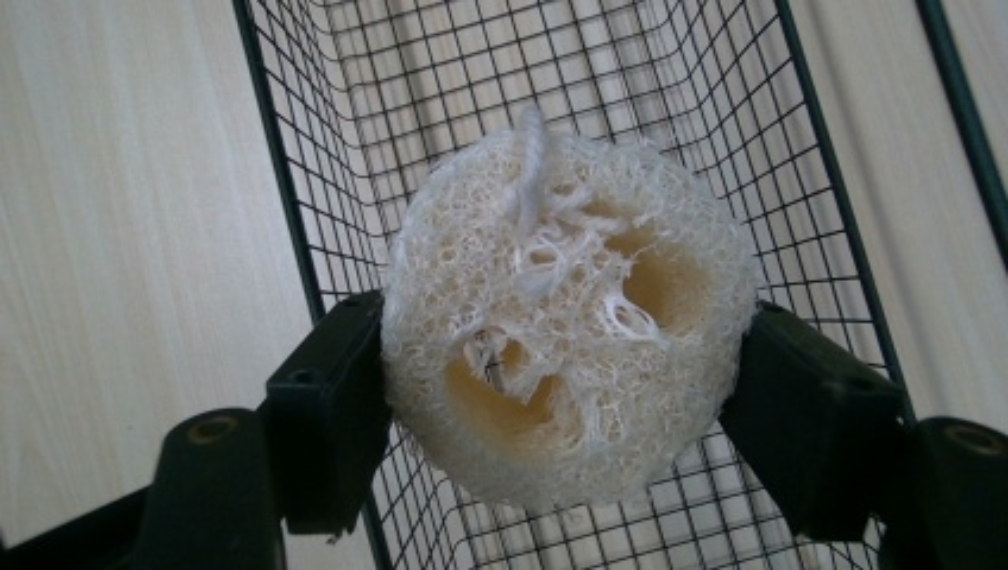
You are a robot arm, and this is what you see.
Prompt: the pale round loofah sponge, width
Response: about 52 mm

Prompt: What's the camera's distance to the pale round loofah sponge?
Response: about 69 mm

